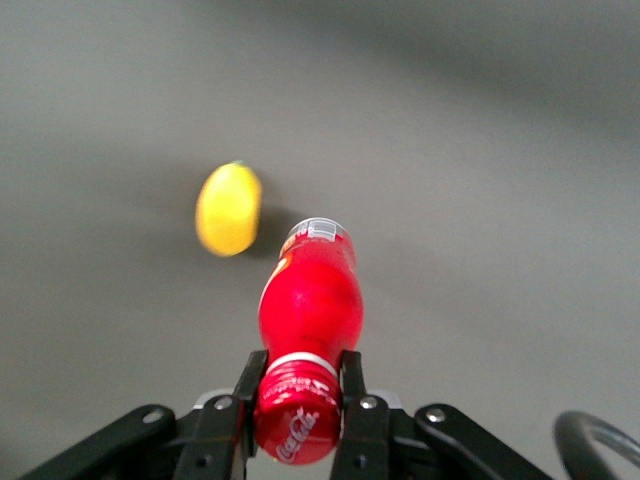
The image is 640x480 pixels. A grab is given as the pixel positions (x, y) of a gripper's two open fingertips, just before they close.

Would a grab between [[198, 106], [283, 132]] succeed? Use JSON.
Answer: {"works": false, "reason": "misses"}

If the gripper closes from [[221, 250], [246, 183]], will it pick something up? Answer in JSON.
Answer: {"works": false, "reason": "finger_hits_object"}

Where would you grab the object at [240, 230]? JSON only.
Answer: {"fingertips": [[196, 201], [272, 211]]}

